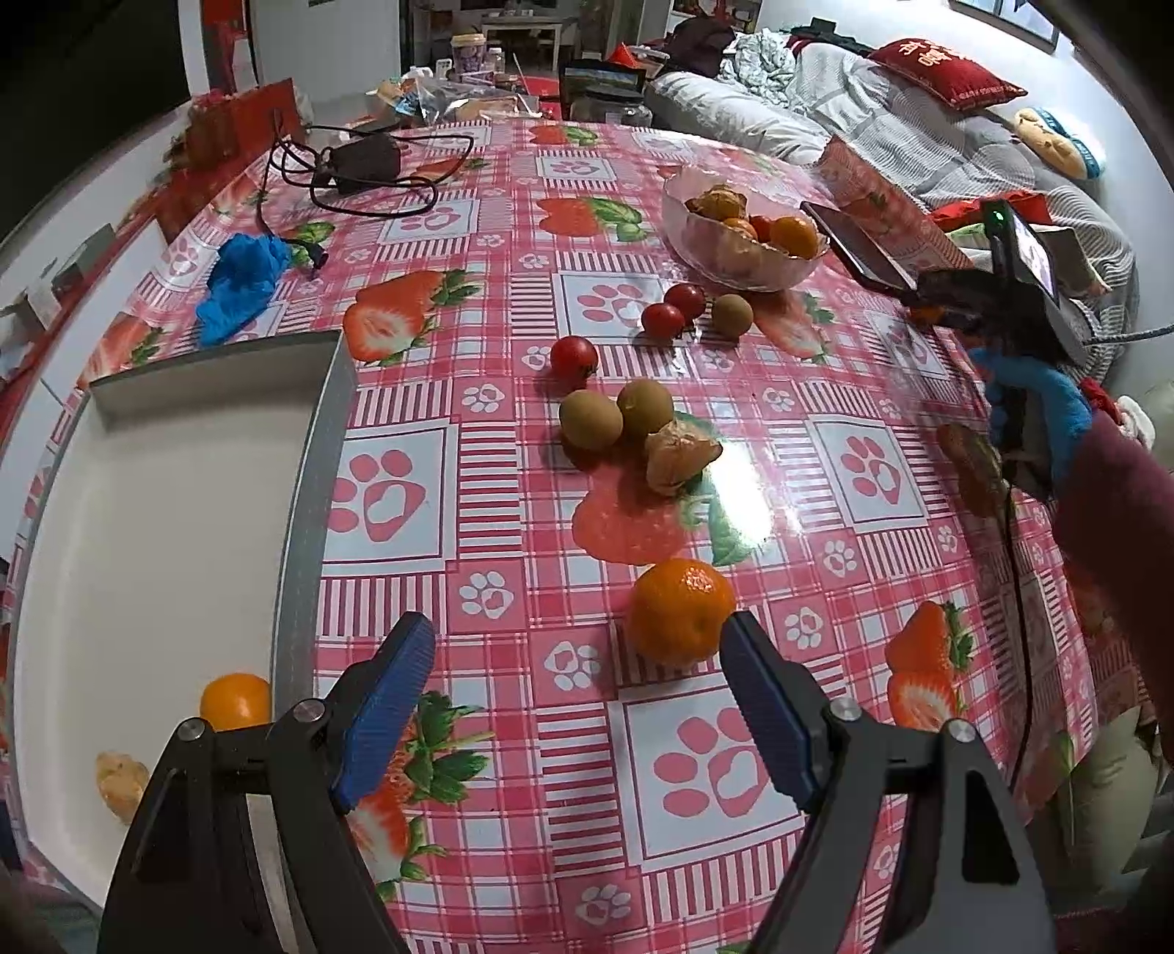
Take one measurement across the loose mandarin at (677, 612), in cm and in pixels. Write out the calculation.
Actual size ≈ 3.7 cm
Endpoints: (655, 663), (700, 561)
Apparent size = sqrt((700 - 655)^2 + (663 - 561)^2) = 111 px
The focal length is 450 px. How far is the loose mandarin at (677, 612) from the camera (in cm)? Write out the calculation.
Depth = focal length * actual size / apparent size = 450 * 3.7 / 111 = 15.0 cm
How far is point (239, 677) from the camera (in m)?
0.112
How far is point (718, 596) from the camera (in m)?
0.139
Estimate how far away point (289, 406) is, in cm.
19.3
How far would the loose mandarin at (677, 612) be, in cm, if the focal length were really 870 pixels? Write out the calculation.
Depth = focal length * actual size / apparent size = 870 * 3.7 / 111 = 29.0 cm
